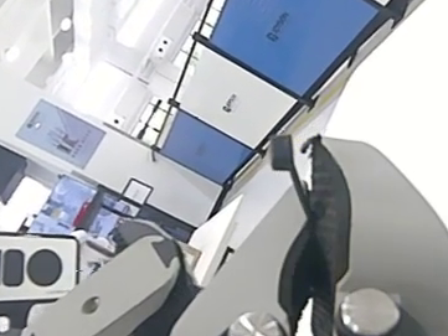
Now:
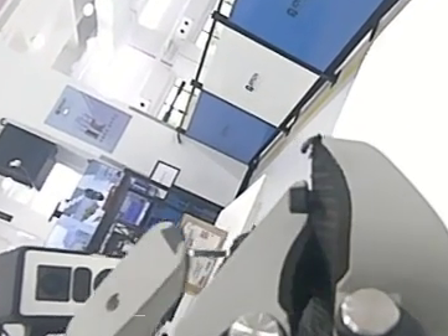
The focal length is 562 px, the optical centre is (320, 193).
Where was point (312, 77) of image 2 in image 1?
[289, 101]
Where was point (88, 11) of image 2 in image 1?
[66, 26]
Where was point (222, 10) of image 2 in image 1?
[203, 31]
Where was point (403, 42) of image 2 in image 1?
[383, 71]
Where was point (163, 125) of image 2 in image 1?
[137, 143]
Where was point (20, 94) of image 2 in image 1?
out of view
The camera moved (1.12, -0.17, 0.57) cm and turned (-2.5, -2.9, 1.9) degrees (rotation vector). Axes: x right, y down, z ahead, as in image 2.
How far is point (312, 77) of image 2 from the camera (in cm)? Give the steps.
Same point in image 1: (289, 101)
Lens distortion: small
Corrected for the turn = (289, 101) rotated by (2.5, 2.9, -1.9) degrees = (314, 76)
Disparity in x = 314 - 312 = 2 px, too small to triangulate
Depth by eye ≈ 472.0 cm
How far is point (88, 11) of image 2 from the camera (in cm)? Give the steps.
Same point in image 1: (66, 26)
Lens distortion: too large to triangulate
Depth by eye ≈ 640.2 cm
